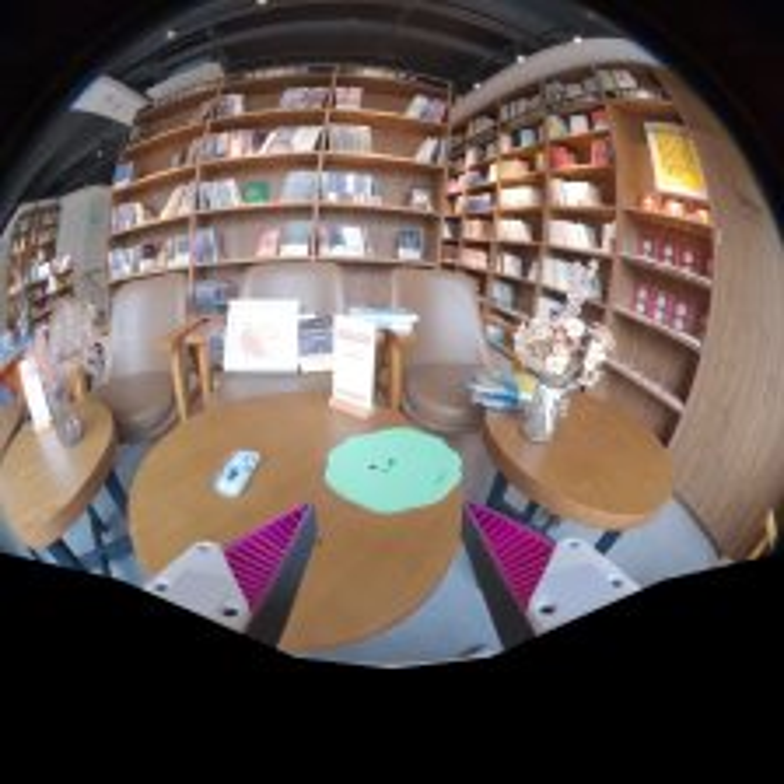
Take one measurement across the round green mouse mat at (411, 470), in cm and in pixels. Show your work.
Physical span ≈ 24.0 cm
Edges: (327, 470), (460, 470)
Apparent span = 460 − 327 = 133 px
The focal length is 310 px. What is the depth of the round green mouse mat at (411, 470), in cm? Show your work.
Distance = focal length × physical span ÷ apparent span = 310 × 24.0 ÷ 133 = 55.9 cm
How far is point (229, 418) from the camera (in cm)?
61.7
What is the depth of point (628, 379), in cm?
173.3
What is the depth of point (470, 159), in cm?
299.9
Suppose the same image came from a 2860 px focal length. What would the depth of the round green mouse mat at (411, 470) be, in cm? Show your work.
Distance = focal length × physical span ÷ apparent span = 2860 × 24.0 ÷ 133 = 516.1 cm
